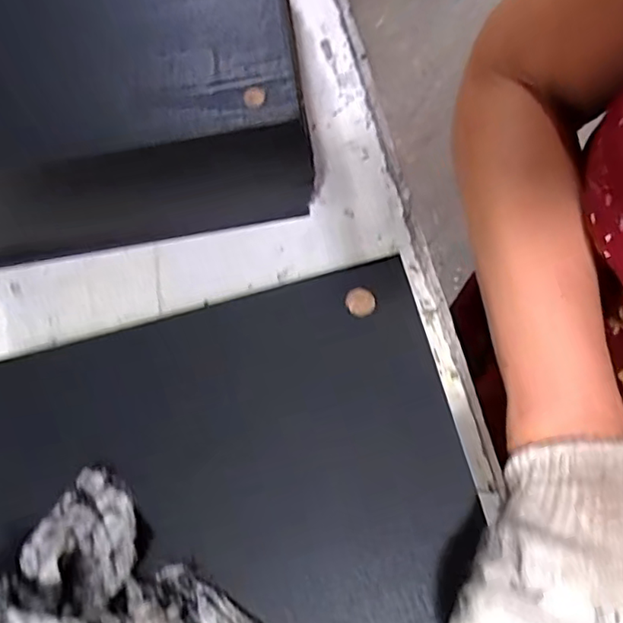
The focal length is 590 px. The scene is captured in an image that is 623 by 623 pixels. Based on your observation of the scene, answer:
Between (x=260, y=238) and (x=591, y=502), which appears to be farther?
(x=260, y=238)

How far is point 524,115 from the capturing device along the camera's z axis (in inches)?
11.80

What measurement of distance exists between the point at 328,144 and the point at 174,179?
0.534 ft

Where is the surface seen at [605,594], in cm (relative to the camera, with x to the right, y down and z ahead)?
(10.3, 9.9, 18.8)

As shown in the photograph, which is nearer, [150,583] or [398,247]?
[150,583]

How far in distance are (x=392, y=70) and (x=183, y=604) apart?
1589 mm

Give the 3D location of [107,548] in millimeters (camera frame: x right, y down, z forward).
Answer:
(-93, 111, 280)

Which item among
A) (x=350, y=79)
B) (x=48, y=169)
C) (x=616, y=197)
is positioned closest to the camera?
(x=616, y=197)

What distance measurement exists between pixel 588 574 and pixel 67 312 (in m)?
0.46

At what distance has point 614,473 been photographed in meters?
0.23

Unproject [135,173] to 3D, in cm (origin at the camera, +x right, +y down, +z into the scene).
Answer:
(-12.1, -9.7, 44.9)

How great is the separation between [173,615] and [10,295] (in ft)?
1.25

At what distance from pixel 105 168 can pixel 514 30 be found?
0.29 meters

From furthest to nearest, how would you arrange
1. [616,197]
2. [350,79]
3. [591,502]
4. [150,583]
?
[350,79] > [150,583] > [616,197] > [591,502]

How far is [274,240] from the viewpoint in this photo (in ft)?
1.74

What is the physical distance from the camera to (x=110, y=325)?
20.79 inches

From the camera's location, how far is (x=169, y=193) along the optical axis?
1.570ft

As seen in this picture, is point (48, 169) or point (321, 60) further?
point (321, 60)

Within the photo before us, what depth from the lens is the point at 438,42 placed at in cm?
165.0

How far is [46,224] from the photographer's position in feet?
1.67

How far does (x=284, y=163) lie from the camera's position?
1.499ft

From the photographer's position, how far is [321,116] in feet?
1.87

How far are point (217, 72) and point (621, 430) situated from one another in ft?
1.16
